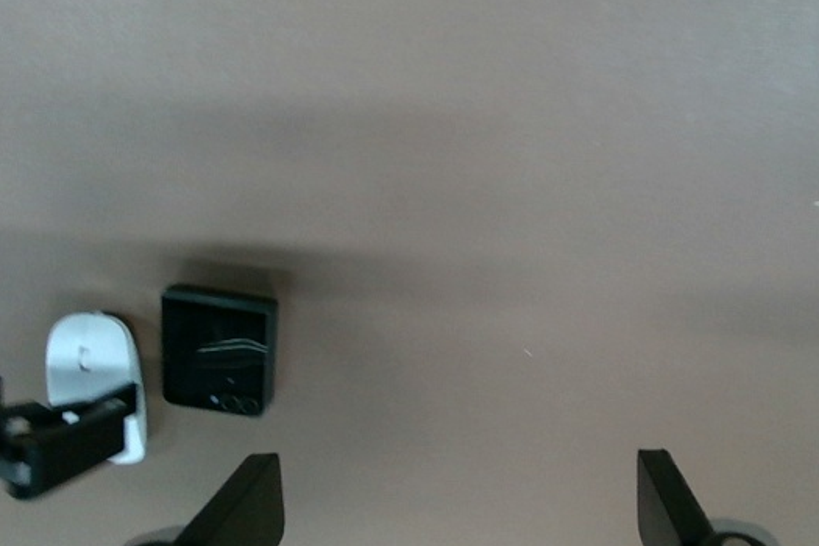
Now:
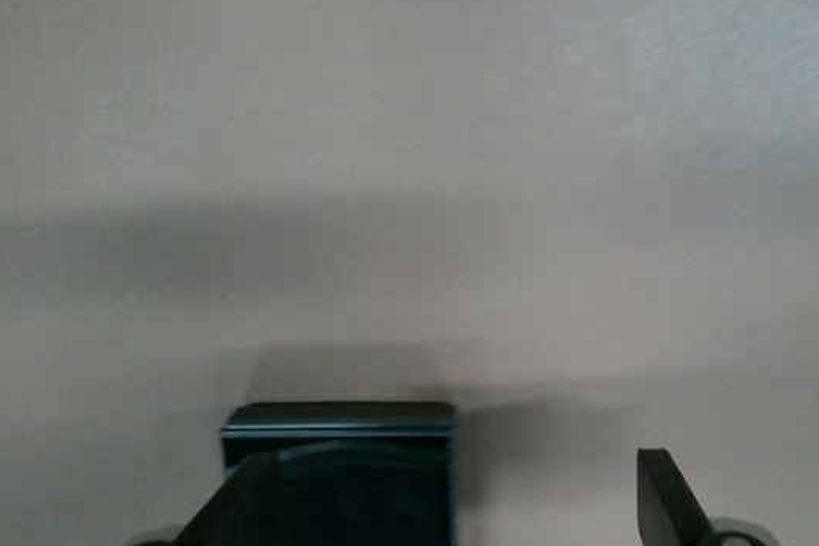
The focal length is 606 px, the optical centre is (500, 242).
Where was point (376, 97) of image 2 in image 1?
[254, 139]
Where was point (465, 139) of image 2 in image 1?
[295, 167]
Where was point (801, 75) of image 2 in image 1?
[461, 162]
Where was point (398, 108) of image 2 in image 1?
[264, 146]
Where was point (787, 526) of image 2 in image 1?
[440, 381]
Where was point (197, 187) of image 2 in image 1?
[163, 168]
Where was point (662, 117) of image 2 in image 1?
[391, 172]
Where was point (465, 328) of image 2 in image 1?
[288, 257]
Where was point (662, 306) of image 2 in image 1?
[385, 262]
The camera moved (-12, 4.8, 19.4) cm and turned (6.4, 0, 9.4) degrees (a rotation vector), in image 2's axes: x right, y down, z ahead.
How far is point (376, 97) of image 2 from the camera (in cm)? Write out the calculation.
Match in image 1: (254, 139)
Lens distortion: small
Without the rotation = (254, 139) rotated by (-6.4, 0, -9.4) degrees = (248, 248)
Parallax in y = 248 − 97 = 151 px
Pixels from centre = 248 − 242 = 6 px
Depth = (focal length × move down − pixels from centre × move ahead) / parallax = (606 × 4.8 − 6 × 19.4) / 151 = (2908.8 − 116.4) / 151 = 2792.4 / 151 = 18.5 cm
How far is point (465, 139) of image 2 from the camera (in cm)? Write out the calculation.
Match in image 1: (295, 167)
Lens distortion: small
Without the rotation = (295, 167) rotated by (-6.4, 0, -9.4) degrees = (292, 269)
Parallax in x = 292 − 465 = -173 px
Pixels from centre = 292 − 500 = -208 px
Depth = (focal length × move right − pixels from centre × move ahead) / parallax = (606 × (-12) − (-208) × 19.4) / (-173) = (-7272 − (-4035.2)) / (-173) = -3236.8 / (-173) = 18.7 cm
